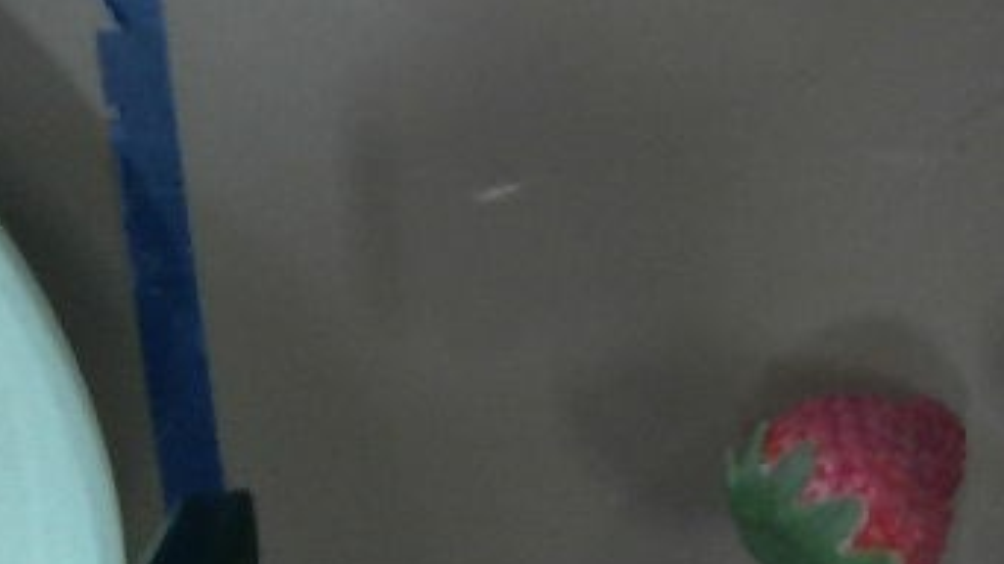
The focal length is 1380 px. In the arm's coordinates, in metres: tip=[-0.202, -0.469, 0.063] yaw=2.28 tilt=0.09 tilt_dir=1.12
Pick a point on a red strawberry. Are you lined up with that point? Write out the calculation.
Red strawberry: at (841, 486)
Going straight down, the gripper lands at: (637, 356)
Error right in the picture ≈ 0.026 m
Error up in the picture ≈ -0.011 m
Picture right, in the arm's axes = (cos(yaw), sin(yaw)) = (cos(2.28), sin(2.28)) = (-0.651, 0.759)
Picture up, in the arm's axes = (-sin(yaw), cos(yaw)) = (-0.759, -0.651)
Move = error right × picture right + error up × picture up = 0.026 × (-0.651, 0.759) + (-0.011) × (-0.759, -0.651) = (-0.009, 0.027) m
Goal = tip + move = (-0.202, -0.469) + (-0.009, 0.027) = (-0.211, -0.442) m
Length of the move = √((-0.009)² + 0.027²) = 0.028 m
Lined up (within 0.02 m)? 0.028 ≥ 0.02, so no
